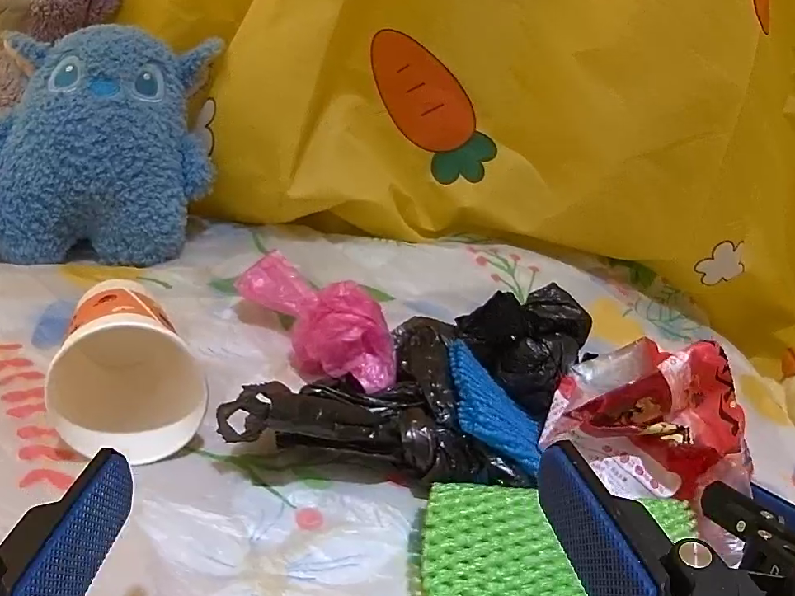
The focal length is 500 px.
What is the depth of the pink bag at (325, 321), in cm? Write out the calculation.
Real size: about 5.3 cm
Opposite edges: (292, 347), (366, 291)
Size in pixels = sqrt((366 - 292)^2 + (347 - 291)^2) = 93 px
Distance from the camera = focal length * real size / size in pixels = 500 * 5.3 / 93 = 28.5 cm
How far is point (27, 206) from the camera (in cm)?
31.5
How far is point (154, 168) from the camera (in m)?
0.35
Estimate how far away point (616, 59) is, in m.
0.34
